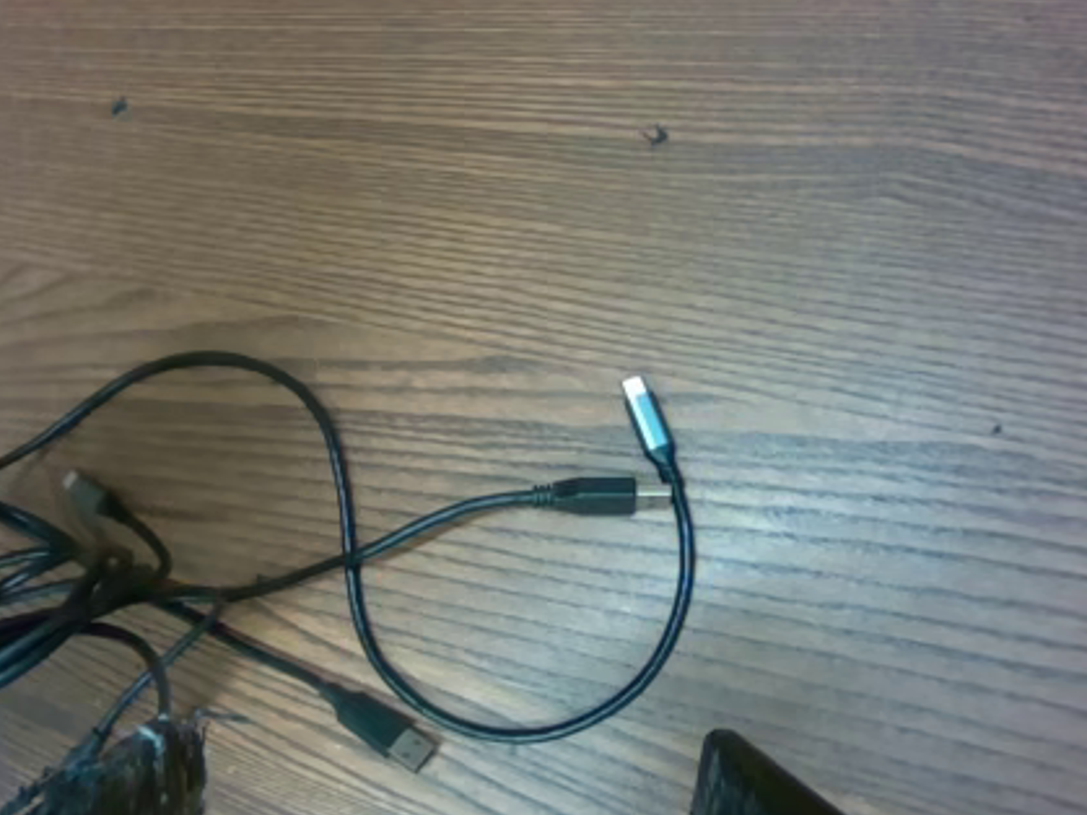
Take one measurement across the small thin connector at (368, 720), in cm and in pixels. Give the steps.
Real span ≈ 4.7 cm
Edge pixels: (321, 693), (429, 755)
Span in pixels = sqrt((429 - 321)^2 + (755 - 693)^2) = 125 px
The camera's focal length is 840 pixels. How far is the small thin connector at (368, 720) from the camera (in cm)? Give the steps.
Distance = focal length * real span / span in pixels = 840 * 4.7 / 125 = 31.6 cm
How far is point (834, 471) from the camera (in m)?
0.28
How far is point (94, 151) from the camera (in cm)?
42.2
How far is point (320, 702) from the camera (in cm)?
33.0
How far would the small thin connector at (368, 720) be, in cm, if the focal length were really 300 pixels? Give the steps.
Distance = focal length * real span / span in pixels = 300 * 4.7 / 125 = 11.3 cm
